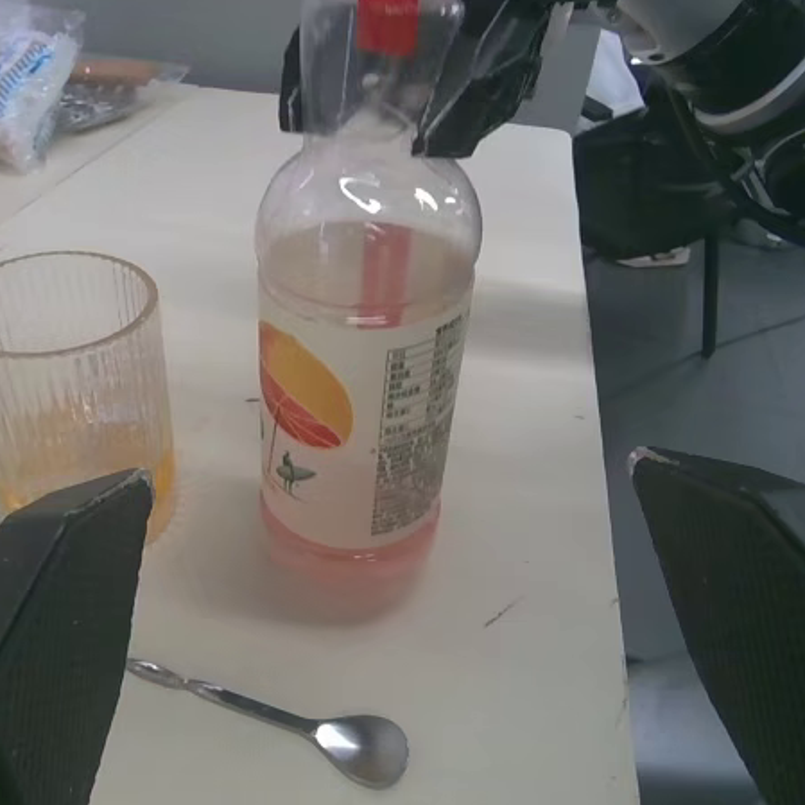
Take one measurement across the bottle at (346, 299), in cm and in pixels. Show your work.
Physical size ≈ 5.6 cm
Endpoints: (260, 299), (468, 299)
Size in the image = 468 − 260 = 208 px
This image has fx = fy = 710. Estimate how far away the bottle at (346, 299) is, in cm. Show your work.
Distance from the camera = focal length × physical size ÷ size in the image = 710 × 5.6 ÷ 208 = 19.1 cm
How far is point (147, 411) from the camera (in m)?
0.241
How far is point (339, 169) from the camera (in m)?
0.174
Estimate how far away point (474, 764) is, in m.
0.210
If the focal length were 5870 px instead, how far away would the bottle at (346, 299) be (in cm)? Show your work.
Distance from the camera = focal length × physical size ÷ size in the image = 5870 × 5.6 ÷ 208 = 158.0 cm
